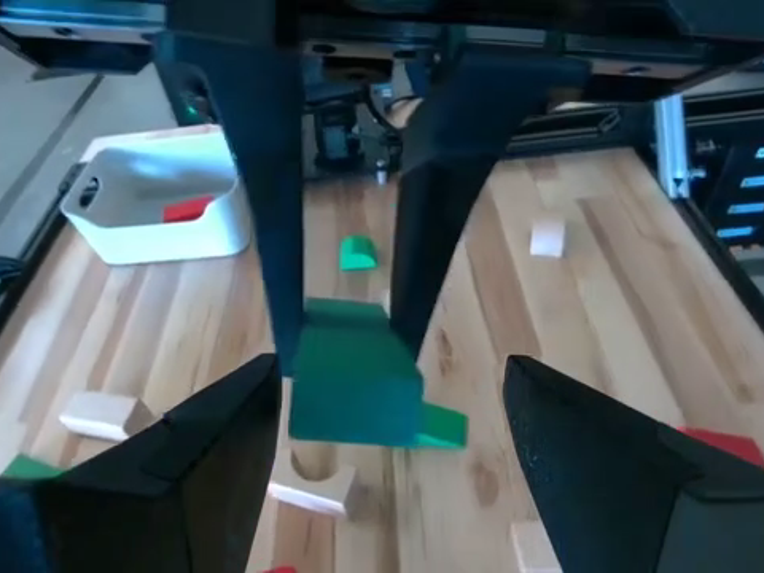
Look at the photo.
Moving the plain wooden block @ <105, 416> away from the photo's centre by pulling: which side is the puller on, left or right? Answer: left
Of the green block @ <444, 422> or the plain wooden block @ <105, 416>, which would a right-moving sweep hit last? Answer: the green block
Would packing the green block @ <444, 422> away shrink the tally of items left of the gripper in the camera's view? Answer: no
